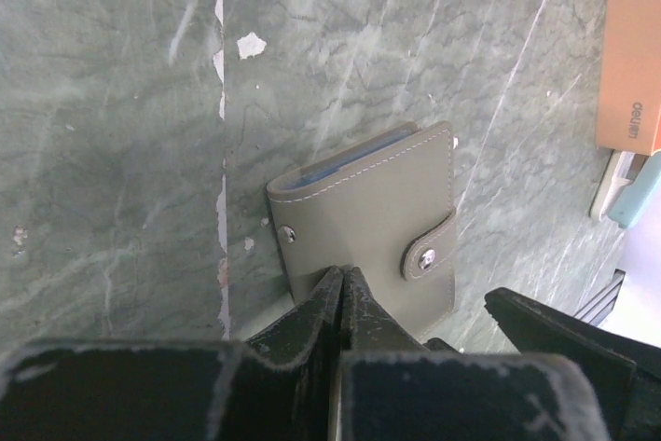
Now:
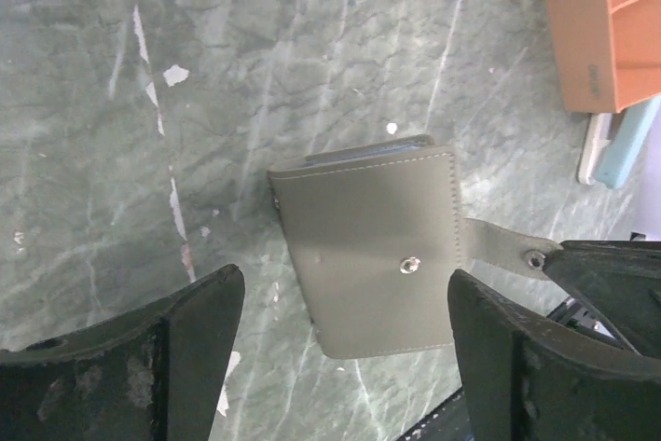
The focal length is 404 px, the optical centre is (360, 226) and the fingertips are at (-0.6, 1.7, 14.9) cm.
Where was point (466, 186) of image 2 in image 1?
[503, 213]
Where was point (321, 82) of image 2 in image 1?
[399, 81]
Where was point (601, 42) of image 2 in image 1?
[654, 81]
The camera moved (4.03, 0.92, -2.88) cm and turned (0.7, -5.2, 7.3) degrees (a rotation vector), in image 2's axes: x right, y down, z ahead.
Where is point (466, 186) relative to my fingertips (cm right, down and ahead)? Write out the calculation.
Match in image 1: (503, 213)
Lens distortion: small
With the camera's turn undone = (503, 213) rotated by (-0.7, 5.2, -7.3) degrees = (543, 196)
Shift in x = 543 - 466 = 77 px
Pixels from centre = 543 - 360 = 183 px
Depth = (focal length * move right - pixels from centre * move ahead) / shift = (404 * 4.03 - 183 * (-2.88)) / 77 = (1628.12 - (-527.04)) / 77 = 2155.16 / 77 = 28.0 cm
Right of the camera = (x - centre x) * depth / focal length = (466 - 360) * 28.0 / 404 = 7.3 cm
Down from the camera = (y - centre y) * depth / focal length = (186 - 226) * 28.0 / 404 = -2.8 cm
Offset = (right, down, depth) - fingertips = (7.3, -2.8, 28.0) - (-0.6, 1.7, 14.9) = (7.9, -4.5, 13.1) cm
Is that point where the fingertips would close? no
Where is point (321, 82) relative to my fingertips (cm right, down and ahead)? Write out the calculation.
Match in image 1: (399, 81)
Lens distortion: small
With the camera's turn undone = (399, 81) rotated by (-0.7, 5.2, -7.3) degrees = (417, 79)
Shift in x = 417 - 321 = 96 px
Pixels from centre = 417 - 360 = 57 px
Depth = (focal length * move right - pixels from centre * move ahead) / shift = (404 * 4.03 - 57 * (-2.88)) / 96 = (1628.12 - (-164.16)) / 96 = 1792.28 / 96 = 18.7 cm
Right of the camera = (x - centre x) * depth / focal length = (321 - 360) * 18.7 / 404 = -1.8 cm
Down from the camera = (y - centre y) * depth / focal length = (82 - 226) * 18.7 / 404 = -6.7 cm
Offset = (right, down, depth) - fingertips = (-1.8, -6.7, 18.7) - (-0.6, 1.7, 14.9) = (-1.2, -8.4, 3.8) cm
Is that point where the fingertips would close? no
